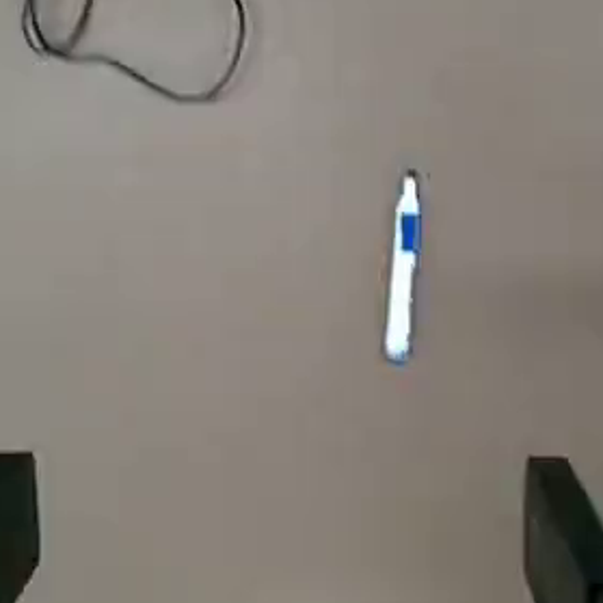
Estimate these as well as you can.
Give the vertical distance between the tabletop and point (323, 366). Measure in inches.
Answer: Its height is 0.0 inches.
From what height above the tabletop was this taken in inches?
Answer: It's 23.6 inches up.
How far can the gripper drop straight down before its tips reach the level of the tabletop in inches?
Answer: The tips are 17.7 inches up.
